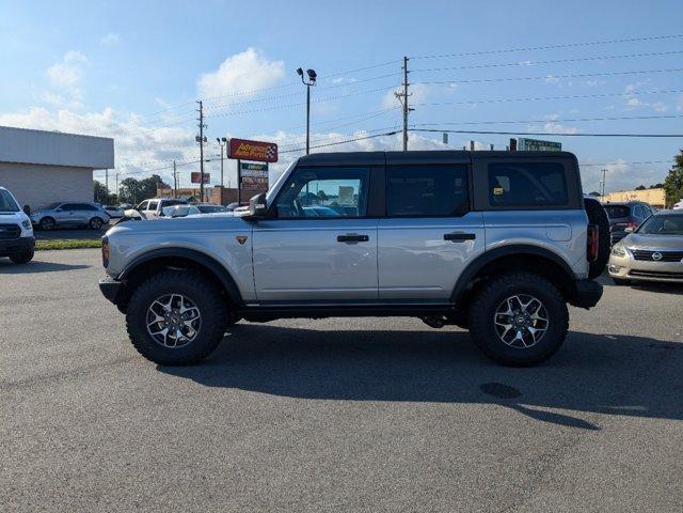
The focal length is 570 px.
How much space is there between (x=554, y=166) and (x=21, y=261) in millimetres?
13726

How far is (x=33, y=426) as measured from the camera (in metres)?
3.96

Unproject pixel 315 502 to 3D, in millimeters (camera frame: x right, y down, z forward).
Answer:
(-137, 1290, 2975)

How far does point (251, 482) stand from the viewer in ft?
10.5

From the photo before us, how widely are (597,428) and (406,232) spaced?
91.1 inches

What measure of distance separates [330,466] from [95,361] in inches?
128

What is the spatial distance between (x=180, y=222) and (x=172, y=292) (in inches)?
26.6

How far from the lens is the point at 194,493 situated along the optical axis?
307 centimetres

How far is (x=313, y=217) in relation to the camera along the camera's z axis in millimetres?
5477

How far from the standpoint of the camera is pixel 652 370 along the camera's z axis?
535 centimetres

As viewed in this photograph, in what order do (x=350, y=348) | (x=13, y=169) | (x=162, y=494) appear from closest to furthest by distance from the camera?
1. (x=162, y=494)
2. (x=350, y=348)
3. (x=13, y=169)

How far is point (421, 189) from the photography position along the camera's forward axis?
5.53m

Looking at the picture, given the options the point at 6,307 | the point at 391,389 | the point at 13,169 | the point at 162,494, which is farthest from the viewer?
the point at 13,169

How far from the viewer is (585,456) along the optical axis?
3518mm

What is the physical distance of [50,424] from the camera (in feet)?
13.1

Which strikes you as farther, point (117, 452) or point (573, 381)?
point (573, 381)

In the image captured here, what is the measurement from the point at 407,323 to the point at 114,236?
376cm

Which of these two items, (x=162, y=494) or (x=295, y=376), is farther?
(x=295, y=376)

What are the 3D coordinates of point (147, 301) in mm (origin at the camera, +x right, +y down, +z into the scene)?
(-1853, 434, 5426)

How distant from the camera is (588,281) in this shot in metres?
5.42

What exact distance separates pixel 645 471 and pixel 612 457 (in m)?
0.22

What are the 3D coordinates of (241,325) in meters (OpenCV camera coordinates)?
(-1.29, 0.89, 7.34)
